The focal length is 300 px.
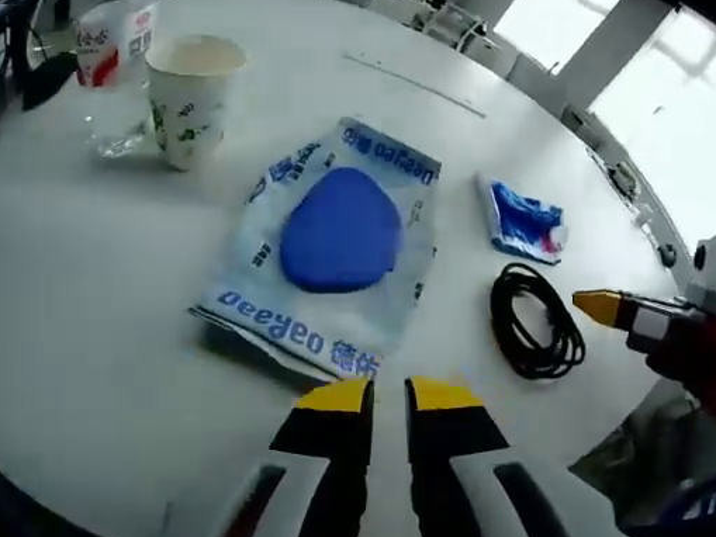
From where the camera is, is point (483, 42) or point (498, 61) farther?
point (498, 61)

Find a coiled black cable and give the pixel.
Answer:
(538, 322)

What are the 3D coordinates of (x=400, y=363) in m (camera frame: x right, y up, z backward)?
(0.025, -0.058, -0.172)

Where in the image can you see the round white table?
(58, 322)

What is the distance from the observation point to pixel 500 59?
2734mm

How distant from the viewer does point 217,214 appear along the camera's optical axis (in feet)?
0.569

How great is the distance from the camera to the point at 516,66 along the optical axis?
109.7cm

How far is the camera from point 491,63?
100.29 inches

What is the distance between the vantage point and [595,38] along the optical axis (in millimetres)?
1541

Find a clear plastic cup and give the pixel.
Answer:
(113, 69)

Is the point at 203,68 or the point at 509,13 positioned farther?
the point at 509,13

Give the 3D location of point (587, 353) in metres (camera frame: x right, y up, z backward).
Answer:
(0.252, -0.102, -0.250)

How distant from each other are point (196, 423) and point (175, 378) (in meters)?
0.024

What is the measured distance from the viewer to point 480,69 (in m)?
0.793

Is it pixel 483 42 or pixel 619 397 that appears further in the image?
pixel 483 42

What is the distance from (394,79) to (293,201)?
1.124 ft

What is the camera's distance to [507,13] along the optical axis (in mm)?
2617

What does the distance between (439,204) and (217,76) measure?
0.216m

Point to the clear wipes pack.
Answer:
(332, 238)

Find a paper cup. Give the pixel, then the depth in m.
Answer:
(192, 96), 0.125 m

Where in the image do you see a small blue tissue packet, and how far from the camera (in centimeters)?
[522, 222], 29.5 centimeters

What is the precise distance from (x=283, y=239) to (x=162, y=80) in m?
0.122

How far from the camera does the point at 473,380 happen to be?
184mm
